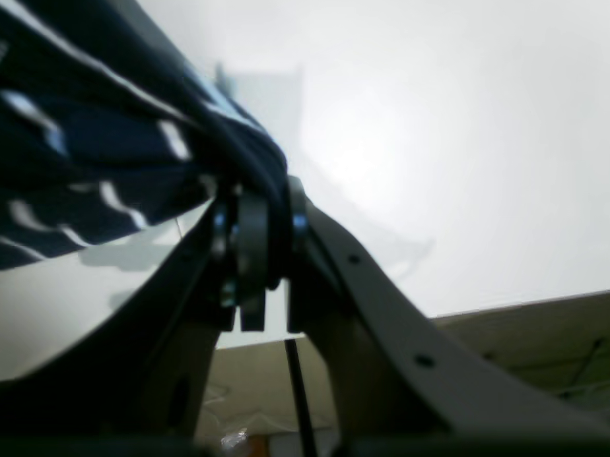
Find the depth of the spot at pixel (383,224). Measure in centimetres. 20.0 centimetres
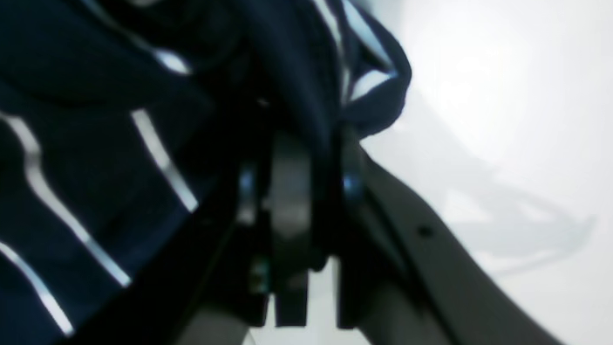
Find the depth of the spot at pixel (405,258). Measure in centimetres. 7.6 centimetres
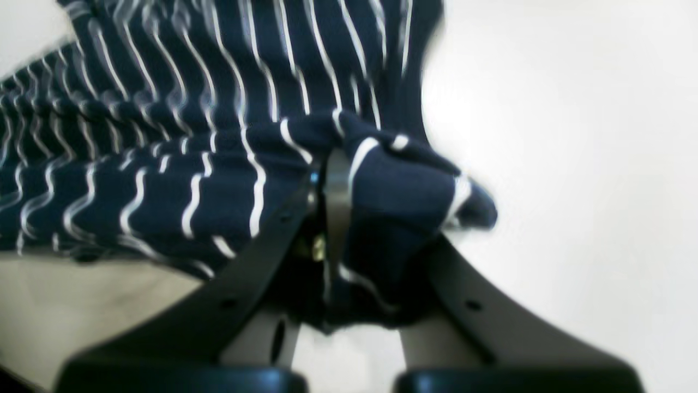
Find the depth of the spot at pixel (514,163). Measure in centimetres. 23.3 centimetres
